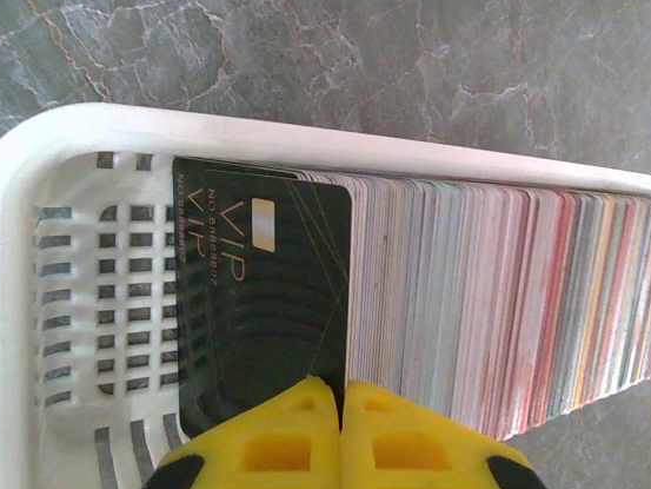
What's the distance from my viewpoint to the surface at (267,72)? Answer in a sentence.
The depth of the surface at (267,72) is 14.1 centimeters.
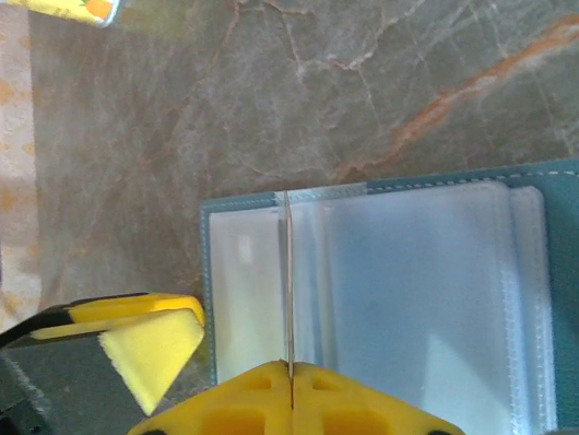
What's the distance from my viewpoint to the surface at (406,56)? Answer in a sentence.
The depth of the surface at (406,56) is 11.8 centimeters.
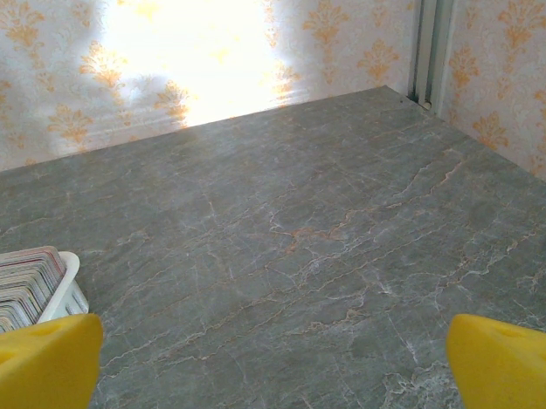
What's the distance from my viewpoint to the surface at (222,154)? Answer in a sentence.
The depth of the surface at (222,154) is 39.4 centimeters.
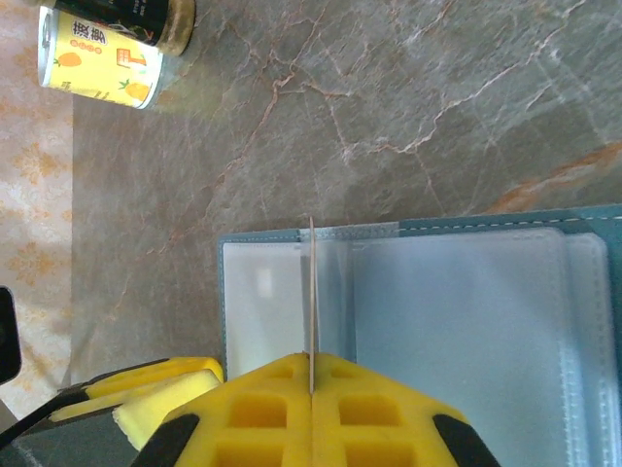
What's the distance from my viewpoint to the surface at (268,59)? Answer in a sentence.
The depth of the surface at (268,59) is 16.4 centimeters.
